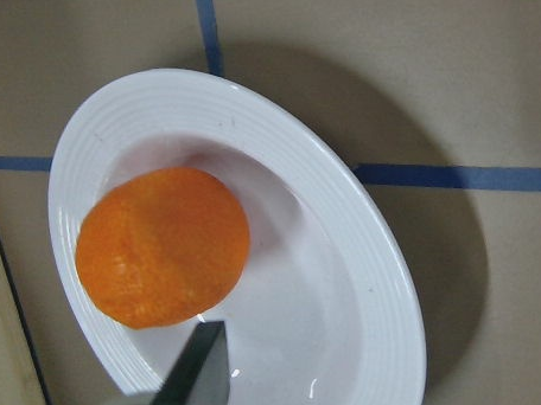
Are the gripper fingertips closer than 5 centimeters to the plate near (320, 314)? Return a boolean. false
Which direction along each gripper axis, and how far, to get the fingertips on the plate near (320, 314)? left 2.7 centimeters; down 4.5 centimeters; forward 10.7 centimeters
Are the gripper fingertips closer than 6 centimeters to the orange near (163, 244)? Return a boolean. false
